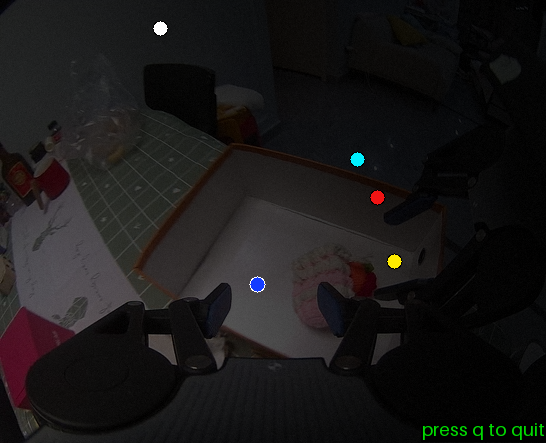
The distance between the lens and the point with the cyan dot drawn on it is 1507 millimeters.
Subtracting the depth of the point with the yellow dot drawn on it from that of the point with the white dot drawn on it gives 361 millimeters.
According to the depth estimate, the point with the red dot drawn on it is 296 millimeters from the camera.
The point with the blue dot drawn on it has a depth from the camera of 339 millimeters.
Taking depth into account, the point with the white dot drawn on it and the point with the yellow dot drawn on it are 1095 millimeters apart.
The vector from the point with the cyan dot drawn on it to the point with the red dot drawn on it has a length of 1331 millimeters.
